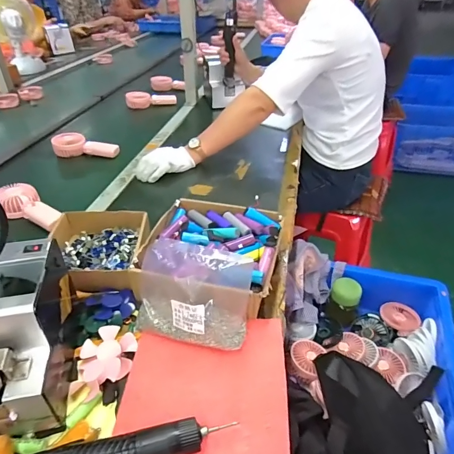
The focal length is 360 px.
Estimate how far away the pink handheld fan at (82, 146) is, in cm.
100.3
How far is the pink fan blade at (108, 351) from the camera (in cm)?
48.3
